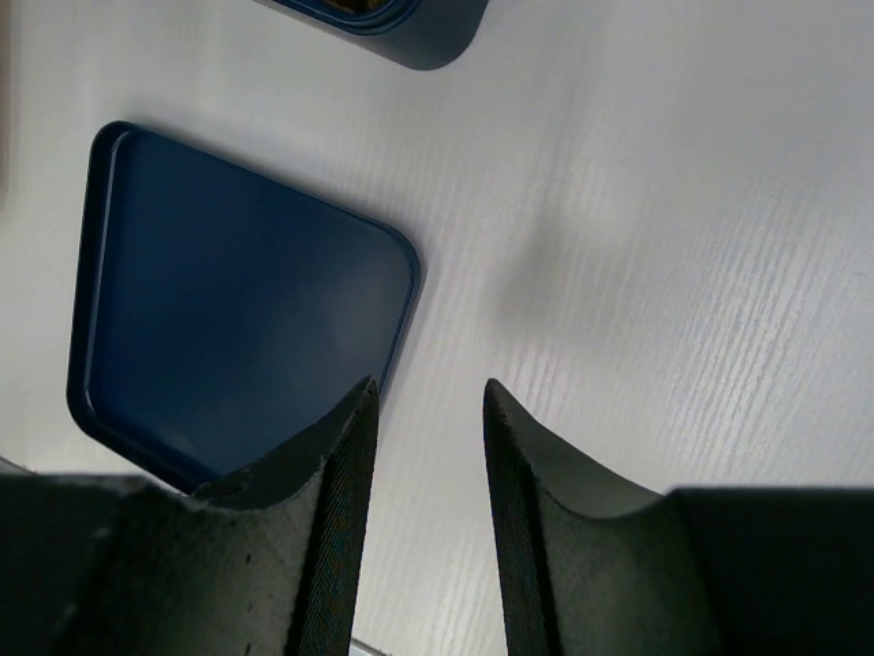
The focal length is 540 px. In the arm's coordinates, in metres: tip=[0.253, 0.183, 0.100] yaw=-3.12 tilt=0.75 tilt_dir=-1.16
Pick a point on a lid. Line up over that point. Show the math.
Lid: pixel (238, 299)
Spot straight below the gripper: (501, 333)
Offset right in the image: about -0.136 m
Offset up in the image: about 0.008 m
Image right, in the arm's axes = (cos(yaw), sin(yaw)) = (cos(-3.12), sin(-3.12)) = (-1.000, -0.022)
Image up, in the arm's axes = (-sin(yaw), cos(yaw)) = (0.022, -1.000)
Move = offset right * image right + offset up * image up = -0.136 * (-1.000, -0.022) + 0.008 * (0.022, -1.000) = (0.136, -0.005) m
Goal = tip + move = (0.253, 0.183) + (0.136, -0.005) = (0.389, 0.178) m
Distance to move = sqrt(0.136^2 + (-0.005)^2) = 0.136 m
Lined up already (within 0.02 m)? 0.136 >= 0.02, so no
